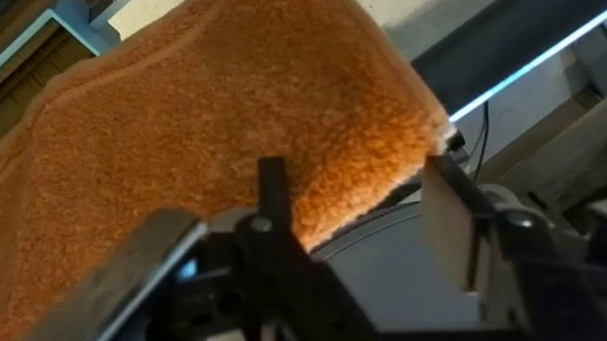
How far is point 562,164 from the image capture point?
1.602 meters

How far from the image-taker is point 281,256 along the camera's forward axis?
0.375 ft

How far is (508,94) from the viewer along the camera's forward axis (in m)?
1.585

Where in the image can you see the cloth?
(141, 136)

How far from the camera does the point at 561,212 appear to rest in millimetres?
1716

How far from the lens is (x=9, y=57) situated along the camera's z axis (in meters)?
0.472

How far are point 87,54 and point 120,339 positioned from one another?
1.618 feet

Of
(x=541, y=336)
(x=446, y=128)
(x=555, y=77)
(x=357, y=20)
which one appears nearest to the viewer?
(x=541, y=336)

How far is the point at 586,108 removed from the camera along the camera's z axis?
1557mm

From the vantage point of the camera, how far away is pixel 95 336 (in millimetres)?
89

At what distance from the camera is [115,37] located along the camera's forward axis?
1.841 ft

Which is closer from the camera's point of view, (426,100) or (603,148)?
(426,100)

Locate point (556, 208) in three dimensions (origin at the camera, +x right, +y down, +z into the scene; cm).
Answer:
(70.5, 10.5, 170.0)

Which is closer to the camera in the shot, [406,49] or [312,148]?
[312,148]

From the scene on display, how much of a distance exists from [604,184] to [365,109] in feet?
5.640

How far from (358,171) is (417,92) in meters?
0.027

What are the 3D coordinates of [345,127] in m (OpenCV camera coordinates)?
(0.012, -0.013, 0.171)
